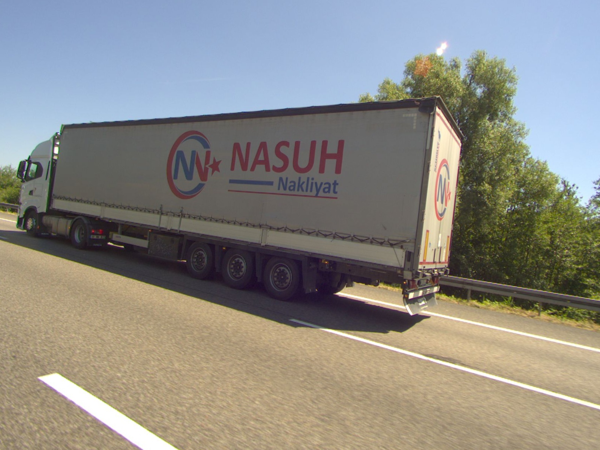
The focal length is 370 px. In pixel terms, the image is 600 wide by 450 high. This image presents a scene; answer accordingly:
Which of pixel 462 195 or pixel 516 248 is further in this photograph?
pixel 516 248

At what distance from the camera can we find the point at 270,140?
8467 millimetres

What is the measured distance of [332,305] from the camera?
7.41 m

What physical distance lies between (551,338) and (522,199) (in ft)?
71.6

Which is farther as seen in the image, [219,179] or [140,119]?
[140,119]

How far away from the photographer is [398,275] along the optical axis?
23.0 feet

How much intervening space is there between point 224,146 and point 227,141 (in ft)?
0.52

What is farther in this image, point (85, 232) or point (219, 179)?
point (85, 232)

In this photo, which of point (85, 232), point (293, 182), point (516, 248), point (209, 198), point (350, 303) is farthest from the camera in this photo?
point (516, 248)

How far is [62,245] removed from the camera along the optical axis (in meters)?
13.6

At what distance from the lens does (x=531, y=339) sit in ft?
23.6

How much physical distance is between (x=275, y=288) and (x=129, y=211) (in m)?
5.67

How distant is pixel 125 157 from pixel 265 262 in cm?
623

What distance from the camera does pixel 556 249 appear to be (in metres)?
23.2

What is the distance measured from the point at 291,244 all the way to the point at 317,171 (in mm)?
1580

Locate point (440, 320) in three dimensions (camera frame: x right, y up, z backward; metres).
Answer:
(3.15, -2.06, -8.10)

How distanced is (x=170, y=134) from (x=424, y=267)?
7.82m

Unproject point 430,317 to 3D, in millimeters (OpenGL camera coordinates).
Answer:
(2997, -2041, -8328)

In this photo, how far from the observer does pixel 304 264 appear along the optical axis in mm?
8194

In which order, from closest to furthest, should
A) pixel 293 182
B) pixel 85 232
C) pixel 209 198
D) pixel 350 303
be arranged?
pixel 293 182 → pixel 350 303 → pixel 209 198 → pixel 85 232

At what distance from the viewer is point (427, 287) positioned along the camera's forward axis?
6.65 metres

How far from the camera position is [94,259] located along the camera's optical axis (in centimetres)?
1086

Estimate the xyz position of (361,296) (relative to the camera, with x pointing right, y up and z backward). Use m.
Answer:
(1.55, -1.73, -9.17)
